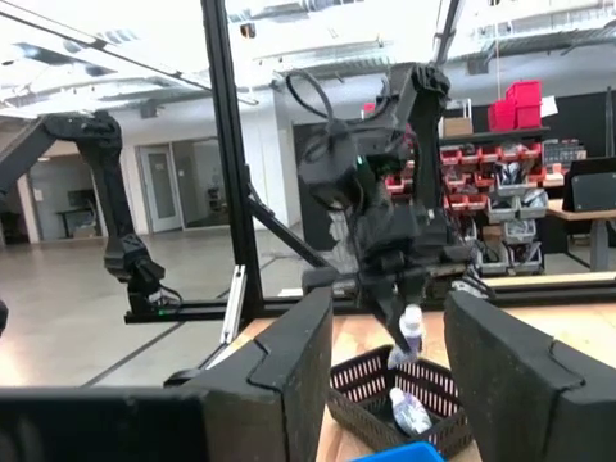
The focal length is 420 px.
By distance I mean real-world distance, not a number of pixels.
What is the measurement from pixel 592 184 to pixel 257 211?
1.868 meters

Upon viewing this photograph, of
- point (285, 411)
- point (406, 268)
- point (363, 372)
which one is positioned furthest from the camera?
point (363, 372)

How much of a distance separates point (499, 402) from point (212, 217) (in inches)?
205.66

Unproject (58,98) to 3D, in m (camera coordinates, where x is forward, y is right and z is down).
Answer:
(4.949, -2.803, -1.500)

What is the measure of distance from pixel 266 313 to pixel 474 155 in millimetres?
1747

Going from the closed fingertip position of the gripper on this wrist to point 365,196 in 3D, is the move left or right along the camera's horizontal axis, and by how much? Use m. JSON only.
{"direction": "right", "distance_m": 0.038}

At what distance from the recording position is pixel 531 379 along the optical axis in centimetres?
6.0

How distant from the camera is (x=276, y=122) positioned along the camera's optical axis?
4.995 m

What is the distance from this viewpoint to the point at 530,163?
6.762ft

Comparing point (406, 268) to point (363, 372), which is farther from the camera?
point (363, 372)

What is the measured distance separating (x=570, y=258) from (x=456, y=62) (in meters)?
2.446

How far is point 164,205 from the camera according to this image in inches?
202.63

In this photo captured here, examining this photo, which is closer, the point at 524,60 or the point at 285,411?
the point at 285,411

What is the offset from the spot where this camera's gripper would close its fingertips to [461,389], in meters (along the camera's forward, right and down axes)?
(-0.019, 0.013, 0.016)

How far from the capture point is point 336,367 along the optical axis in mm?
452

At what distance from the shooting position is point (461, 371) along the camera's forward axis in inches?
3.44

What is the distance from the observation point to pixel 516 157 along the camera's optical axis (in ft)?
6.736

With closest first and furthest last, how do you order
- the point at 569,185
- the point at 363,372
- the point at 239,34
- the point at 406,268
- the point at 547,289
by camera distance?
the point at 406,268 → the point at 363,372 → the point at 547,289 → the point at 569,185 → the point at 239,34

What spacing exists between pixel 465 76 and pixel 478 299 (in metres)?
4.919

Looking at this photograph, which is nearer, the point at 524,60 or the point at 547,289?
the point at 547,289

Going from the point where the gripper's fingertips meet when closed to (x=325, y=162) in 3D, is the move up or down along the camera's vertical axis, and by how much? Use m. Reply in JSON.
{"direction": "up", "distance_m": 0.087}

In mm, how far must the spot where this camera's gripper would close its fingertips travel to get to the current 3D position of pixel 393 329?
296

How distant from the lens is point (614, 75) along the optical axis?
4.068m

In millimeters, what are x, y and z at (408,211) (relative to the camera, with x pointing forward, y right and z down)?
(394, 97, -19)

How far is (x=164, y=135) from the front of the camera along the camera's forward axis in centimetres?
507.9

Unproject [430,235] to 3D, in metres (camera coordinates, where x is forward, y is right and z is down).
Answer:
(0.412, 0.124, 0.005)

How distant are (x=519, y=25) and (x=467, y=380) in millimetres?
4747
